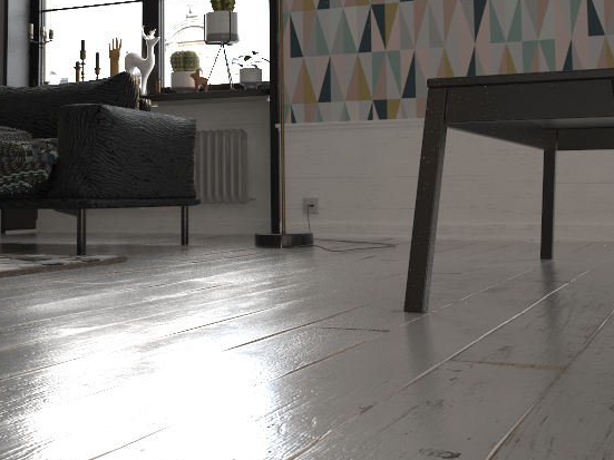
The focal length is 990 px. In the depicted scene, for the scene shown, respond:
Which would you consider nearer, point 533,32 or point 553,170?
point 553,170

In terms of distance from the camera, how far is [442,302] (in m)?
2.13

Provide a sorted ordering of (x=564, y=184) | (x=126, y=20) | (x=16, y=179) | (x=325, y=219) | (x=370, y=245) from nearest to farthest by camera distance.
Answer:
1. (x=16, y=179)
2. (x=370, y=245)
3. (x=564, y=184)
4. (x=325, y=219)
5. (x=126, y=20)

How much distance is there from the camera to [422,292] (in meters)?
1.93

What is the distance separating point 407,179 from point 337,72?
2.18ft

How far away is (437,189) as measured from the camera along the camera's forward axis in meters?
1.96

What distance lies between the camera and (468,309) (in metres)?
2.01

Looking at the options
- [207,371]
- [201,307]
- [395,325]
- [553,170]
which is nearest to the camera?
[207,371]

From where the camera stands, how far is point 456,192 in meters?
4.88

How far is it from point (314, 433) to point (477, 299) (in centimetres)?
126

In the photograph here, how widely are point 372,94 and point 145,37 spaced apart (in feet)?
4.73

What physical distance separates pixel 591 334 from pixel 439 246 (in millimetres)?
2548

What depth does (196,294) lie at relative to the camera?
231 centimetres

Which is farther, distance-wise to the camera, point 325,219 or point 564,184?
point 325,219

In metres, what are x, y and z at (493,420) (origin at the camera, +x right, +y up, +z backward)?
(0.19, -0.19, -1.04)

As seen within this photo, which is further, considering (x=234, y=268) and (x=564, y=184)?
(x=564, y=184)

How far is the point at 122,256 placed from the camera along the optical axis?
3.39m

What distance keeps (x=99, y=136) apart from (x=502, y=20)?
212cm

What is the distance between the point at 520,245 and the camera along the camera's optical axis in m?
4.35

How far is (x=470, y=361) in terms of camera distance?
140cm

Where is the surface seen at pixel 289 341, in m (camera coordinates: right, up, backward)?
(-0.03, -0.17, -1.58)

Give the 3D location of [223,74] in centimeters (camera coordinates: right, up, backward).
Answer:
(-339, 632, -3964)

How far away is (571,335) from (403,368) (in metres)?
0.42
